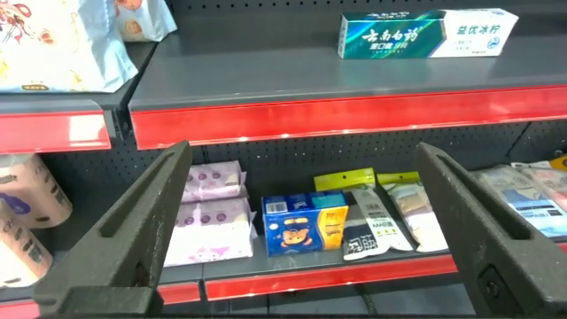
I need the width of the small blue box.
Roughly 159 millimetres
i need the depth for the small blue box
Roughly 565 millimetres
